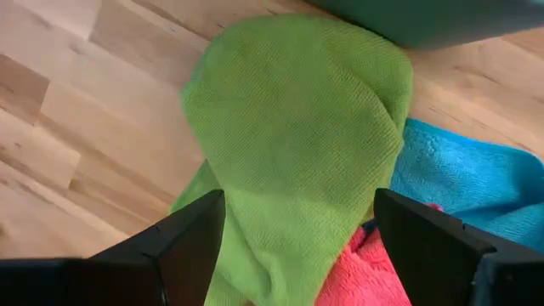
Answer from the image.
Looking down the gripper's axis, the fingertips are behind the cloth located at 297,92 by 3 inches.
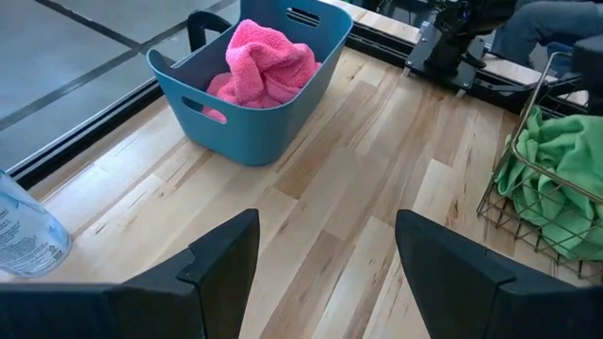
Looking down the gripper's axis, the fingertips are behind the pink towel located at 273,64 by 13 inches.
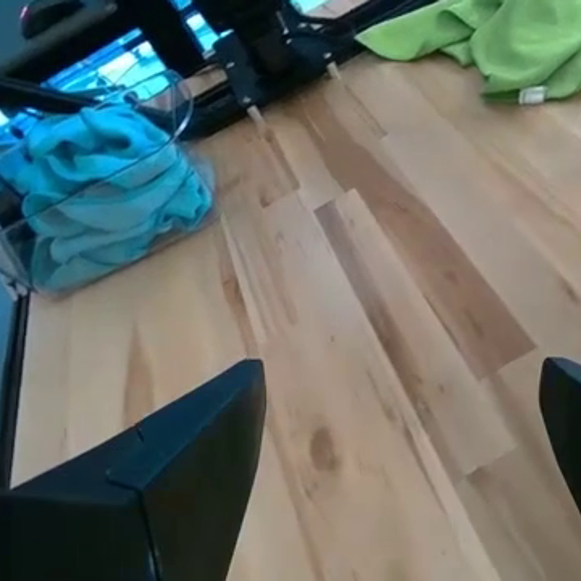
Looking down the gripper's axis, the fingertips are behind the cloth located at 112,186 by 15 inches.
